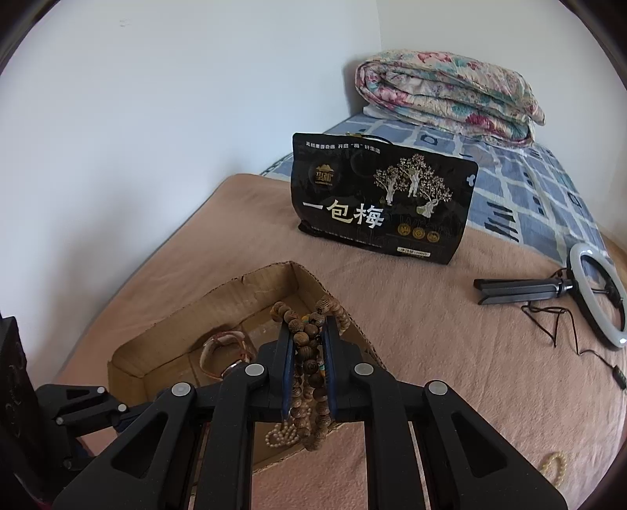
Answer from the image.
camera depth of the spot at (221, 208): 45 centimeters.
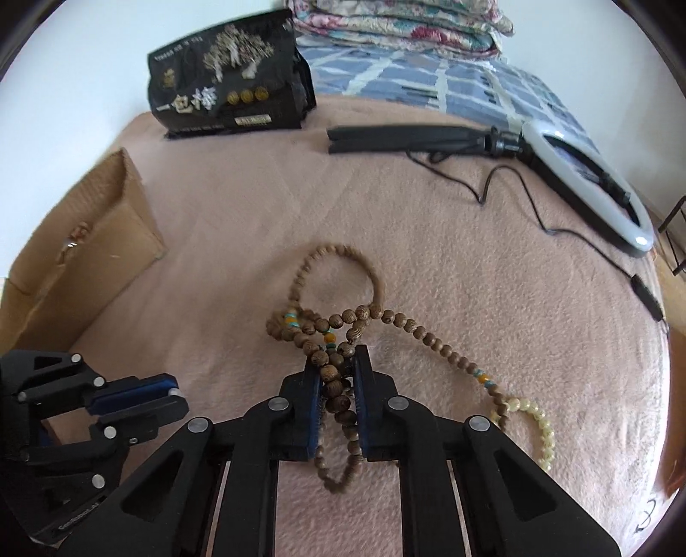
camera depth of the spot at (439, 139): 21 centimeters.
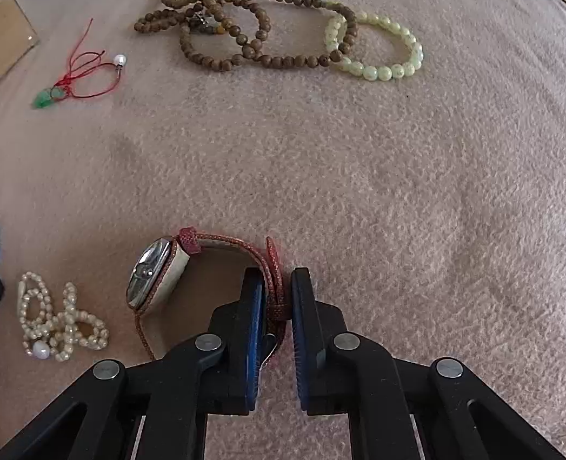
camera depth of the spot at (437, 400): 6 centimeters.
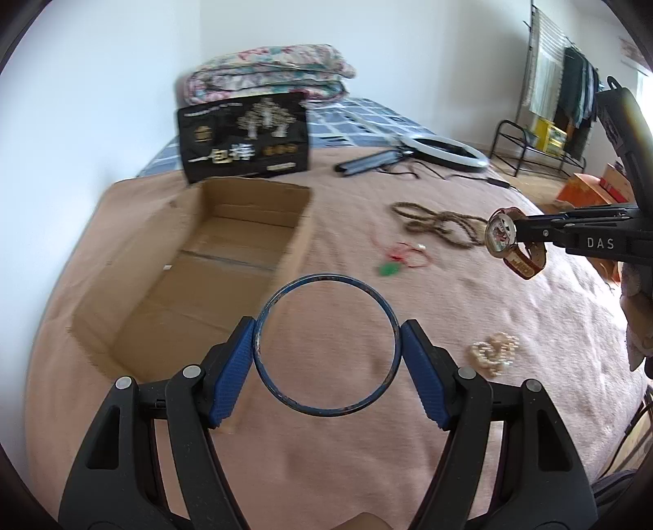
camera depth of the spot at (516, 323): 22 centimeters.
